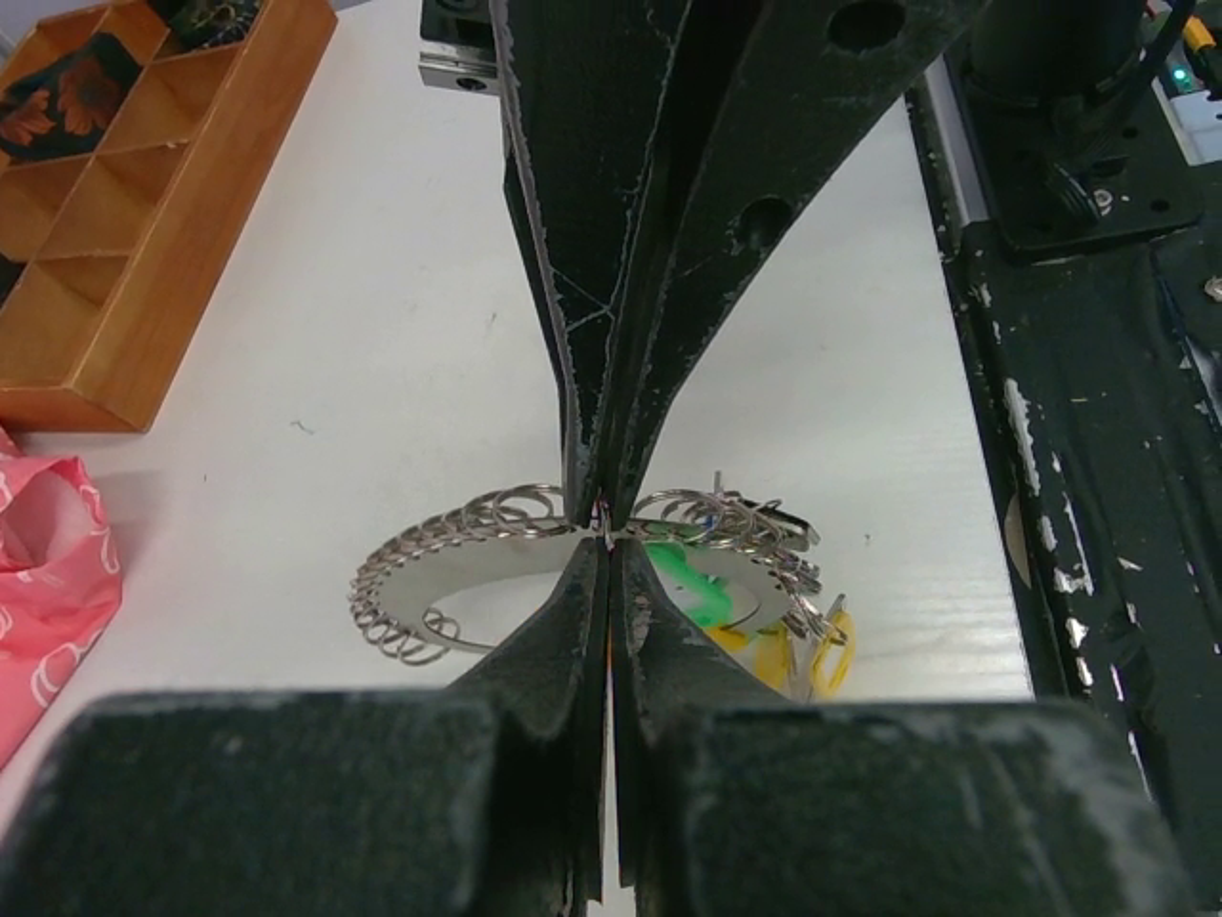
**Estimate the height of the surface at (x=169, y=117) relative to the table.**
It's 1.1 in up.

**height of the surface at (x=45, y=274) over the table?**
It's 1.6 in up.

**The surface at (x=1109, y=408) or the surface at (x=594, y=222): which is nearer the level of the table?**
The surface at (x=1109, y=408) is lower.

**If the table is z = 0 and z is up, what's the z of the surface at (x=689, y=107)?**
Its height is 8.1 in.

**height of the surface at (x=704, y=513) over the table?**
Its height is 4.3 in.

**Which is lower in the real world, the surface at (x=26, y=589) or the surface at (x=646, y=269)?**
It's the surface at (x=26, y=589).

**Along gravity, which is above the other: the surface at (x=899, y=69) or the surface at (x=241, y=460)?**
The surface at (x=899, y=69) is higher.

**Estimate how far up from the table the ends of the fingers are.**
The tips are 5.1 in up.

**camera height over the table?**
It's 10.5 in up.

